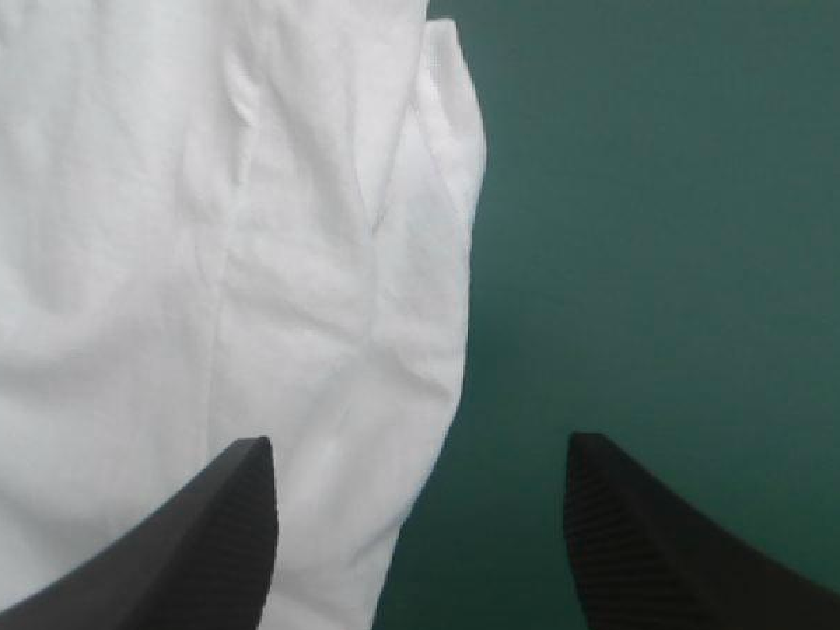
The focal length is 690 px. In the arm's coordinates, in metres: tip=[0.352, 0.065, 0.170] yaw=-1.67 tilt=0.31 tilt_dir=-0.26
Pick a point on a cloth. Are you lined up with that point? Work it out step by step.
Cloth: pixel (219, 195)
Spot straight below the gripper: (398, 405)
Error right in the picture: about -0.051 m
Error up in the picture: about 0.057 m
Picture right, in the arm's axes = (cos(yaw), sin(yaw)) = (cos(-1.67), sin(-1.67)) = (-0.099, -0.995)
Picture up, in the arm's axes = (-sin(yaw), cos(yaw)) = (0.995, -0.099)
Move = error right * picture right + error up * picture up = -0.051 * (-0.099, -0.995) + 0.057 * (0.995, -0.099) = (0.062, 0.045) m
Goal = tip + move = (0.352, 0.065) + (0.062, 0.045) = (0.414, 0.110) m
Length of the move = sqrt(0.062^2 + 0.045^2) = 0.077 m
Lined up (within 0.02 m)? 0.077 >= 0.02, so no
